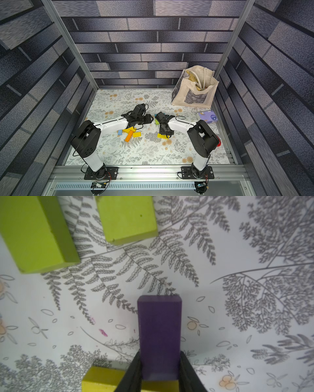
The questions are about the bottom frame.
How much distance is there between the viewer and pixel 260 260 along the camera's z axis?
7.5cm

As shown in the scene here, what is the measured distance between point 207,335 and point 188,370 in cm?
3.1

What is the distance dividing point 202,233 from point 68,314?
0.115 m

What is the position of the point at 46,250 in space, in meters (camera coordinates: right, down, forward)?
(-0.063, -0.024, 0.062)

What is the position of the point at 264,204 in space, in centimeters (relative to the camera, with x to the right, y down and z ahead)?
(6.6, -5.2, 6.8)

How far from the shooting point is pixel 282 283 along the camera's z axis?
7.9 centimetres

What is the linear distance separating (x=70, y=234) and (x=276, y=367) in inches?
7.49

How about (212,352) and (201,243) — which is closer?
(201,243)

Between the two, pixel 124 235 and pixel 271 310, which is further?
pixel 271 310

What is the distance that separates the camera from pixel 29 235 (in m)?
0.061

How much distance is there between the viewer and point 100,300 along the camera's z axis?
8.4cm

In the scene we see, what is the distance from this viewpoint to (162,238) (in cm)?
7.3

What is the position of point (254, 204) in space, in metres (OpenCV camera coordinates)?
(0.059, -0.052, 0.068)

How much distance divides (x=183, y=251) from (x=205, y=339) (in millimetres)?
68

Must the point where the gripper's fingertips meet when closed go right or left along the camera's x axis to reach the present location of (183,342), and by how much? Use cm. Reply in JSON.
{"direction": "right", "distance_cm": 2.1}

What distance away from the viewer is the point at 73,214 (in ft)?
0.232

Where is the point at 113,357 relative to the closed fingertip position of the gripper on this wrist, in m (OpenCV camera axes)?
(-0.040, 0.001, 0.002)

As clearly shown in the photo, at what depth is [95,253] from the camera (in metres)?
0.076

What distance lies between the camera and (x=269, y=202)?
2.65 inches

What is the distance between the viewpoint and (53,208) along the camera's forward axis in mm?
63

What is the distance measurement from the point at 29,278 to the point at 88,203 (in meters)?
0.067

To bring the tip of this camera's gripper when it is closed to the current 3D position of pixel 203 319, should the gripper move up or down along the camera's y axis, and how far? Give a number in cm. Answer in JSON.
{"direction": "up", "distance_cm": 3.3}

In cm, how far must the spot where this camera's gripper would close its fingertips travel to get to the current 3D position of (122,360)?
3.3
